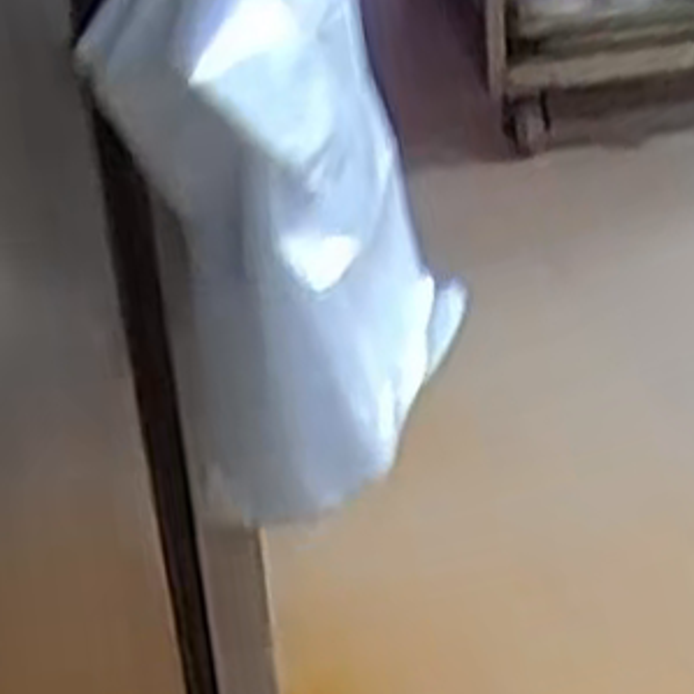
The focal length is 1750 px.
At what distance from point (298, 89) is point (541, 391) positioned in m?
1.22

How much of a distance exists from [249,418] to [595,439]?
996 mm

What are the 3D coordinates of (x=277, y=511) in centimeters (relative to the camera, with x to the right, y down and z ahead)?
(-4.5, 10.7, 113.0)

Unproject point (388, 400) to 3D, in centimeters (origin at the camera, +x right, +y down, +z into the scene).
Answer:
(2.3, 3.0, 97.8)

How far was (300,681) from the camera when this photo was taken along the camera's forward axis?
5.295 ft

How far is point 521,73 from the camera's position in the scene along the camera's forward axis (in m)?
2.34

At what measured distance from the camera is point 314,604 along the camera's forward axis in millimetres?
1680

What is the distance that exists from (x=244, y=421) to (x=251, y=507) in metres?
0.07

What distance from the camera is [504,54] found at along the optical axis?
233.3 cm

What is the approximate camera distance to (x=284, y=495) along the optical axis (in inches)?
43.89

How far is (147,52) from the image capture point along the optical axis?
86.9 centimetres

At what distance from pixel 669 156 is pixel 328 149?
5.227 ft

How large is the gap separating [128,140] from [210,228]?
0.09 metres

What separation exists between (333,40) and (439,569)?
105.4 centimetres

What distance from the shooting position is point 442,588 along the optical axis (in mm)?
1812

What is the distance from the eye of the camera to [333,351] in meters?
1.05

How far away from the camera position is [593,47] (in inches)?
92.48

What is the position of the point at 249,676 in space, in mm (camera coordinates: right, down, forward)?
(-65, 218, 1154)
